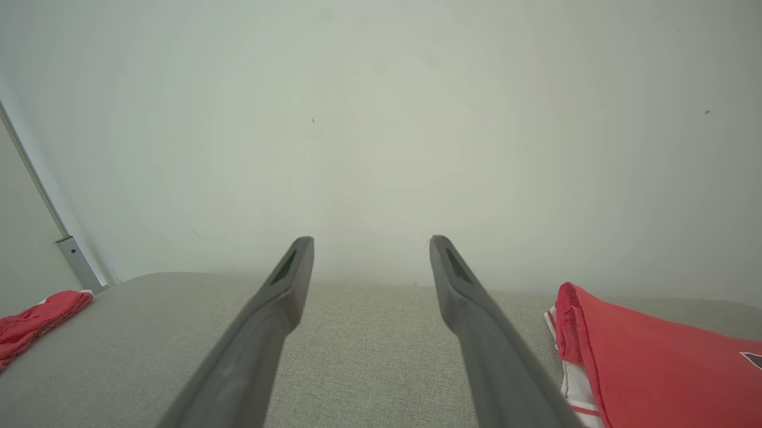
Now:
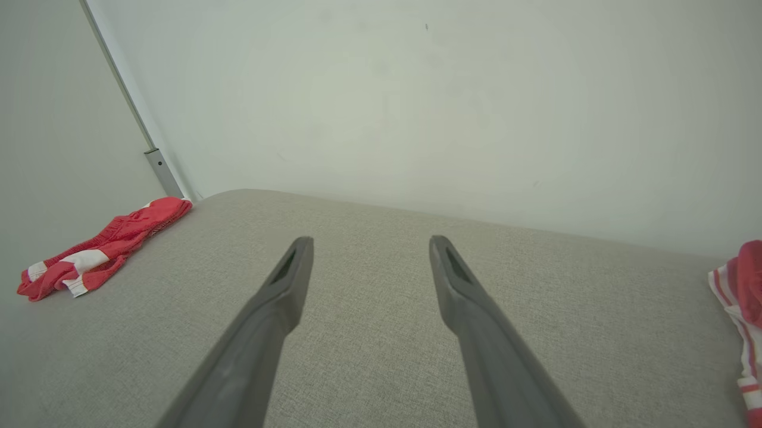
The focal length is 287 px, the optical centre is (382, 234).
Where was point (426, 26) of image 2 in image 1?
[312, 121]
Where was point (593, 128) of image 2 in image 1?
[458, 194]
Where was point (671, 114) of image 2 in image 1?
[514, 179]
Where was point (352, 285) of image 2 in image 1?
hidden
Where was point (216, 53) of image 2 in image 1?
[130, 145]
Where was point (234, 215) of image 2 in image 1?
[133, 304]
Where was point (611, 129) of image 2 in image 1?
[473, 194]
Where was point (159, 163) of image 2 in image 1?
[73, 251]
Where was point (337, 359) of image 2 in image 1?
out of view
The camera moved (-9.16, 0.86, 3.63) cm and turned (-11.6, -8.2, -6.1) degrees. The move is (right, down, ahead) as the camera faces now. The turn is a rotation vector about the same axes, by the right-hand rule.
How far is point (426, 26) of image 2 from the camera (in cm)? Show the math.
Match in image 1: (312, 121)
Lens distortion: small
Without the rotation = (312, 121) rotated by (11.6, 8.2, 6.1) degrees = (366, 45)
Disparity in x = 366 - 426 = -60 px
Pixels from centre = 366 - 382 = -16 px
Depth = (focal length * move right - pixels from centre * move ahead) / disparity = (287 * (-9.16) - (-16) * 3.63) / (-60) = (-2628.92 - (-58.08)) / (-60) = -2570.84 / (-60) = 42.8 cm
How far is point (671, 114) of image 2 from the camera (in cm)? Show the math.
Match in image 1: (514, 179)
Lens distortion: too large to triangulate
Estimated depth ~ 34.4 cm
